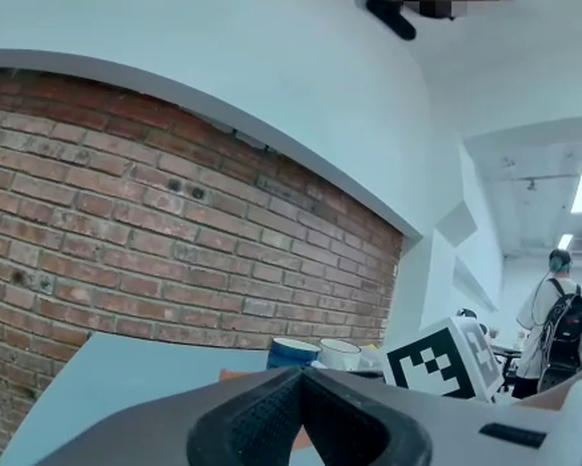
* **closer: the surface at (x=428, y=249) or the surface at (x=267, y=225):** the surface at (x=267, y=225)
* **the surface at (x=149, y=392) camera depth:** 239 millimetres
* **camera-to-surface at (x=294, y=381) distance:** 85 millimetres
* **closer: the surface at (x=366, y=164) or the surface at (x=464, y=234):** the surface at (x=366, y=164)
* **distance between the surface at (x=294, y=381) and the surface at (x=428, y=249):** 1120 millimetres
